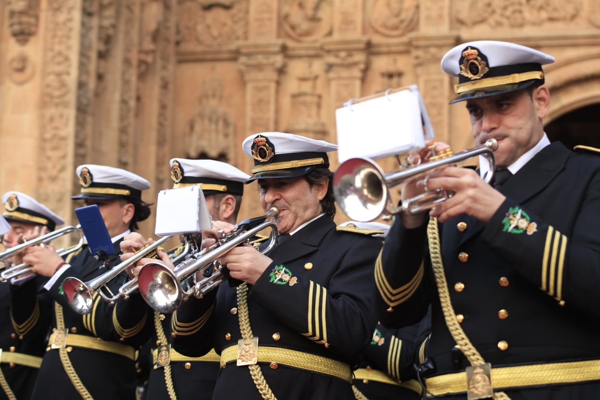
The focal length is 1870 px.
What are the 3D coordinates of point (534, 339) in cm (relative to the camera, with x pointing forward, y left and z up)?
(584, -73, -44)

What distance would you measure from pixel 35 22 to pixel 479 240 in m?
17.2

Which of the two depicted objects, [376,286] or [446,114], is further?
[446,114]

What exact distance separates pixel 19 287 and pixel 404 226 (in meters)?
6.10

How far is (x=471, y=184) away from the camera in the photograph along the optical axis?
557 centimetres

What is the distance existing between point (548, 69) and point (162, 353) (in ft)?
54.8

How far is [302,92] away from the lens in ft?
88.6

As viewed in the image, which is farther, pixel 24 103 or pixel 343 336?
pixel 24 103

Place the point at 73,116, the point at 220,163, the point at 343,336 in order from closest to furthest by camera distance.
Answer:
the point at 343,336 → the point at 220,163 → the point at 73,116

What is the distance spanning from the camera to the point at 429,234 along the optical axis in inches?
254

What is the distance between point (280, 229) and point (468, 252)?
2156 millimetres

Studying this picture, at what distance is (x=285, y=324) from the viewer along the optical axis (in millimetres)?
7582

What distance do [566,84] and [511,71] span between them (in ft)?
66.5

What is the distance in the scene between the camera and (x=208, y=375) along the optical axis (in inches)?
377

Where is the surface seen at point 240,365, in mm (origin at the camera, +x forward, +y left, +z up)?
(7669, 245, -679)

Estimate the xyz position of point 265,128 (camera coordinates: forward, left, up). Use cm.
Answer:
(2691, 49, 103)

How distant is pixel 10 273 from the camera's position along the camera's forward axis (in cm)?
1159

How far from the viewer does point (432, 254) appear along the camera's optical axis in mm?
6371

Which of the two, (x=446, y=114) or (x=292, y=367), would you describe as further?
(x=446, y=114)

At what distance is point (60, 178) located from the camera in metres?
21.8

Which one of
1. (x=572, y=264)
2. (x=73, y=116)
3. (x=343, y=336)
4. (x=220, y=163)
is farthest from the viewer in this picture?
(x=73, y=116)

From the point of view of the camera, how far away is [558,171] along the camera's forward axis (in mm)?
6177

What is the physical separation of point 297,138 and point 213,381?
185cm
